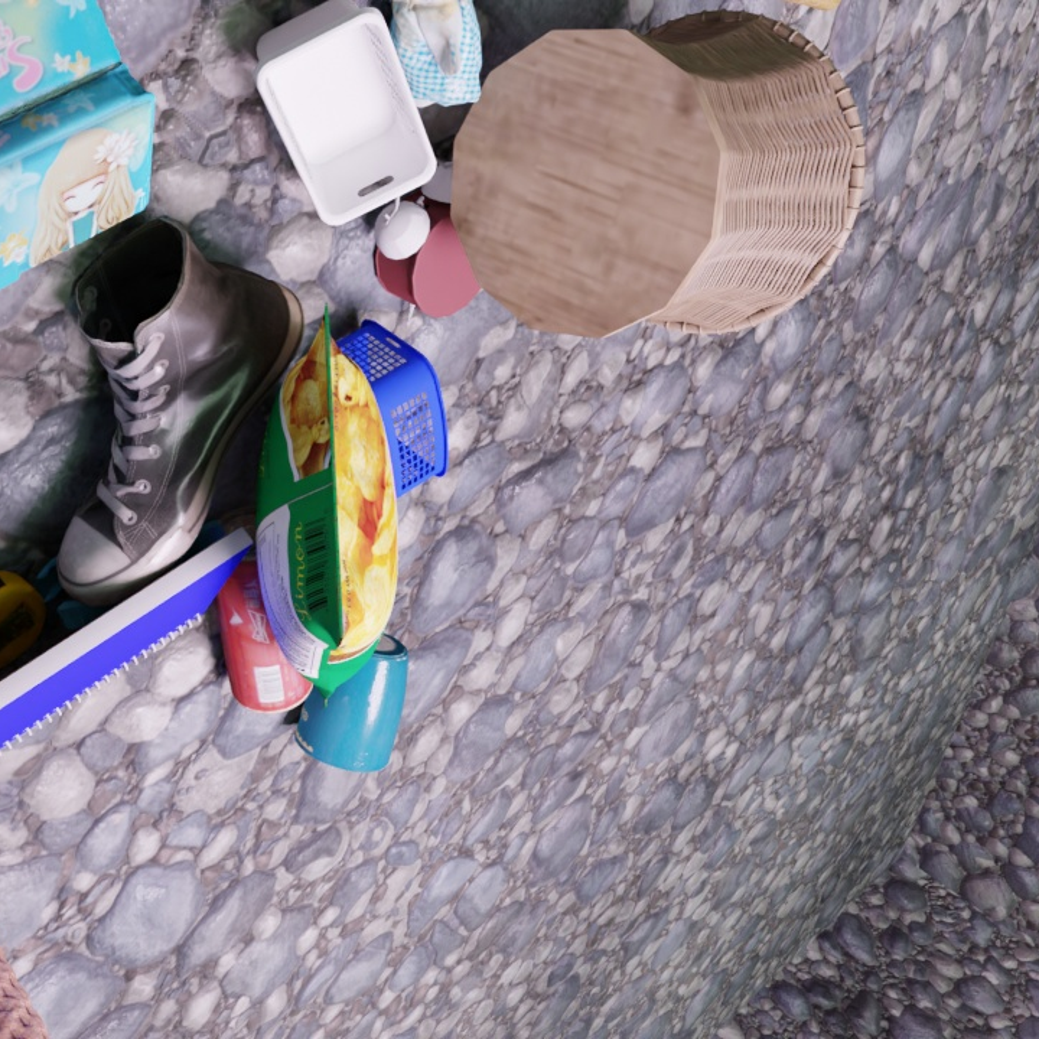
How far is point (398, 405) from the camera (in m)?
0.921
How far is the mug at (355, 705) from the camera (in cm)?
114.1
